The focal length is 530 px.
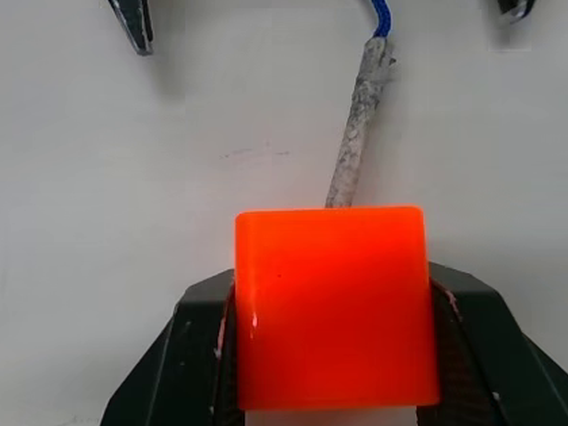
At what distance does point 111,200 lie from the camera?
106 mm

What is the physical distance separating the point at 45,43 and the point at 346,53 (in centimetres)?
6.5

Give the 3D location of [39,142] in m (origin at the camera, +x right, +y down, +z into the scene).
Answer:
(-0.051, -0.015, 0.109)

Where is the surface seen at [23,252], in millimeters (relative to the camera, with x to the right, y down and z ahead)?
(-52, 8, 103)

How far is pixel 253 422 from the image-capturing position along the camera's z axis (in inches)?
3.69

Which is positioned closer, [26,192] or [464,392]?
[464,392]

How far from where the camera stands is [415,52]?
0.12 meters

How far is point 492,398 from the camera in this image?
60mm

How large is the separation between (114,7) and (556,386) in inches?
3.91

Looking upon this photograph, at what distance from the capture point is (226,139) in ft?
0.36

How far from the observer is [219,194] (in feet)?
0.35

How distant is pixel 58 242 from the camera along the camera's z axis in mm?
103

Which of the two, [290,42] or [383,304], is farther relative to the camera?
[290,42]

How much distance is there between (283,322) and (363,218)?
20 millimetres

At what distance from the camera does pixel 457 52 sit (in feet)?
0.38

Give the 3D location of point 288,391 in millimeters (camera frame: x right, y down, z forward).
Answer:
(1, 26, 75)

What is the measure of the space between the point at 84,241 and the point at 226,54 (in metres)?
0.05

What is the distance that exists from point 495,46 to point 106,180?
3.46 inches

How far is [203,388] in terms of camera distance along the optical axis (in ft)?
0.20

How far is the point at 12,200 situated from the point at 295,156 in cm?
5.8

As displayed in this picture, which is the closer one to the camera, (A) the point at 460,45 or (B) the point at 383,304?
(B) the point at 383,304
